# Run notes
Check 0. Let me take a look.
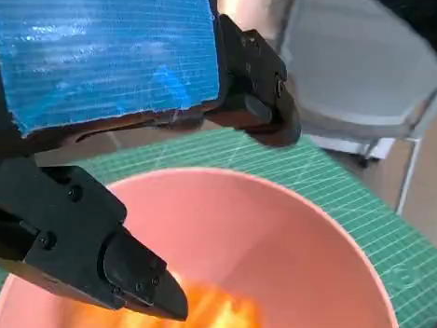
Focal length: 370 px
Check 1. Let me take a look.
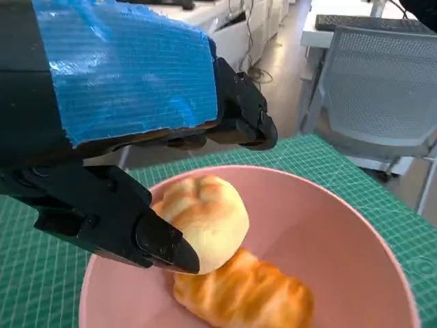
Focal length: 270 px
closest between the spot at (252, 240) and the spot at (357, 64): The spot at (252, 240)
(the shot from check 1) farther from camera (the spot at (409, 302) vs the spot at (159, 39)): The spot at (409, 302)
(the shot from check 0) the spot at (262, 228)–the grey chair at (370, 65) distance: 79 centimetres
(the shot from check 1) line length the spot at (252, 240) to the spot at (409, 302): 14 centimetres
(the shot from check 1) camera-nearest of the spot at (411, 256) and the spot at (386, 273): The spot at (386, 273)
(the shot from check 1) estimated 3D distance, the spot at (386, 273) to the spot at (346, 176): 24 centimetres
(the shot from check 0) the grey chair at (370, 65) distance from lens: 91 centimetres
